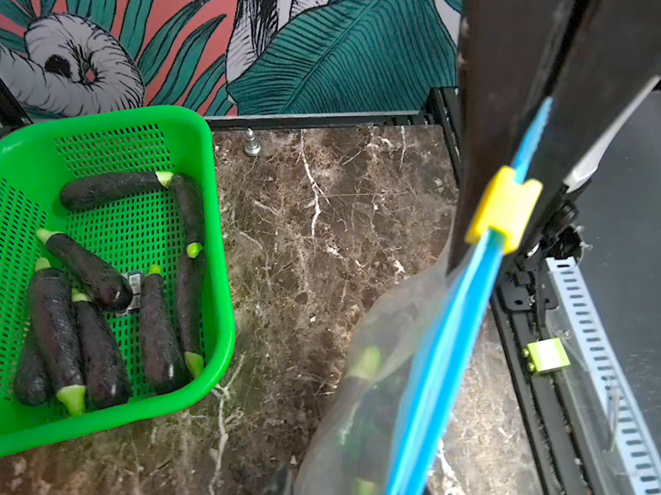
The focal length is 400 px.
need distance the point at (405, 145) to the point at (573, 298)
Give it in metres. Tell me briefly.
roughly 0.319 m

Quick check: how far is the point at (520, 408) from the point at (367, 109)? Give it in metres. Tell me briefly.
Around 0.523 m, point to point.

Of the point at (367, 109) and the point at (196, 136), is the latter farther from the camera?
No

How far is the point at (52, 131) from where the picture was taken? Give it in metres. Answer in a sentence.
The depth is 0.521 m.

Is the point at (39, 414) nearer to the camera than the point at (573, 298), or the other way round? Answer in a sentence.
The point at (39, 414) is the nearer one.

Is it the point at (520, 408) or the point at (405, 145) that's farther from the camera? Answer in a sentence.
The point at (405, 145) is the farther one.

